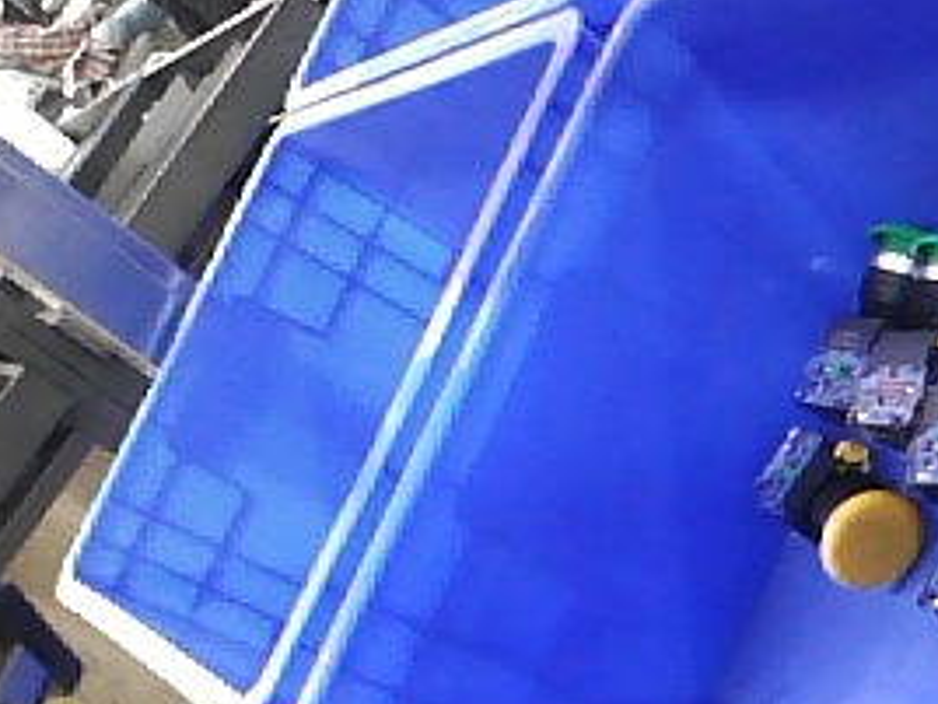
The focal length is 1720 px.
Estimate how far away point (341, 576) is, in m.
0.66
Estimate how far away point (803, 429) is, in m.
0.68
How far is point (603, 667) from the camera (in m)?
0.67
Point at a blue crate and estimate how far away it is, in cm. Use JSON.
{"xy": [253, 481], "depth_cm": 104.4}
